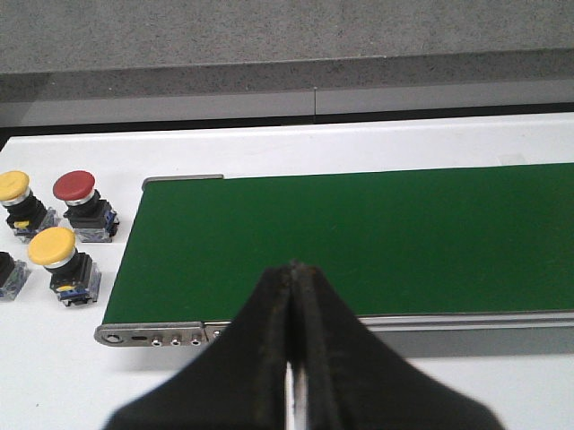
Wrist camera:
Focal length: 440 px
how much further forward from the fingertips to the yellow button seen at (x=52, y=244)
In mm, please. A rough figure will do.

Something like 238 millimeters.

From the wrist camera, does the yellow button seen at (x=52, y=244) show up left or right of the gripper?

Hmm, left.

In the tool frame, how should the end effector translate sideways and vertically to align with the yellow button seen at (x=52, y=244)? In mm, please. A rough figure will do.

The gripper should go 191 millimeters to the left and 94 millimeters down.

